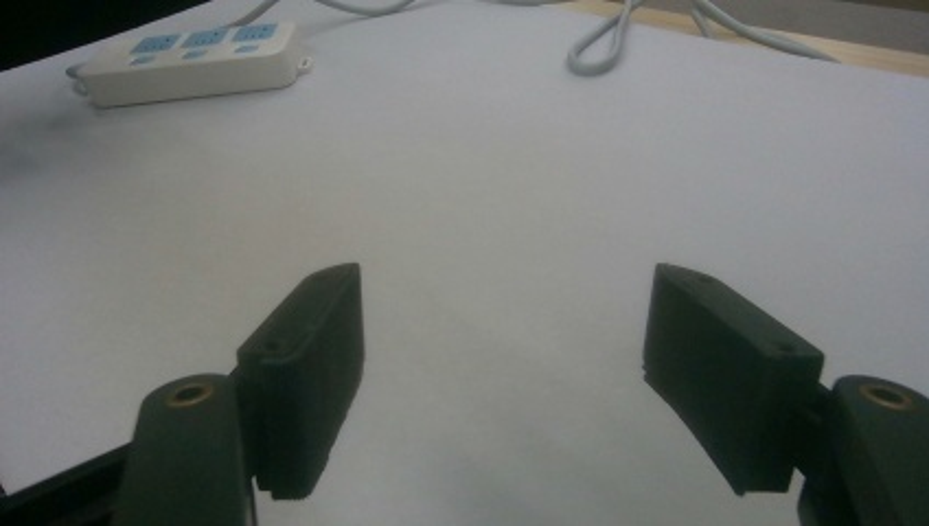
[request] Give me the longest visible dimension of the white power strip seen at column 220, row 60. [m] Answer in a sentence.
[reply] End to end, the white power strip seen at column 220, row 60 spans about 0.172 meters.
